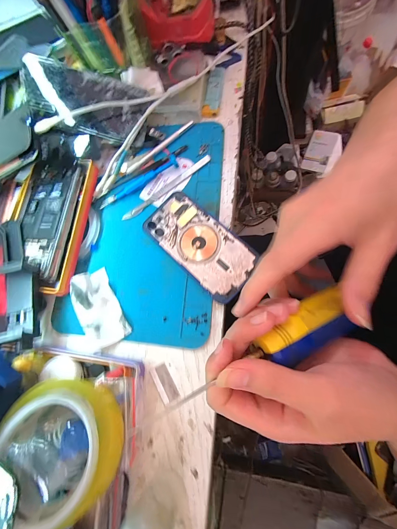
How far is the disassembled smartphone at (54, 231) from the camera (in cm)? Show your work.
Edge pixels: (78, 163), (46, 285)
True span parallel to the image plane ≈ 16.2 cm
Span in the image = √((78 − 46)² + (285 − 163)²) = 126 px
Focal length ≈ 240 px
Distance from the camera = focal length × true span ÷ span in the image = 240 × 16.2 ÷ 126 = 30.9 cm
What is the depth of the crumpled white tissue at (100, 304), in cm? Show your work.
Edge pixels: (82, 273), (114, 345)
True span parallel to the image plane ≈ 9.0 cm
Span in the image = √((114 − 82)² + (345 − 273)²) = 79 px
Distance from the camera = focal length × true span ÷ span in the image = 240 × 9.0 ÷ 79 = 27.3 cm
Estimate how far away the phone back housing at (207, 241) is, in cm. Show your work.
Edge pixels: (161, 206), (243, 285)
True span parallel to the image plane ≈ 13.4 cm
Span in the image = √((243 − 161)² + (285 − 206)²) = 114 px
Distance from the camera = focal length × true span ÷ span in the image = 240 × 13.4 ÷ 114 = 28.2 cm
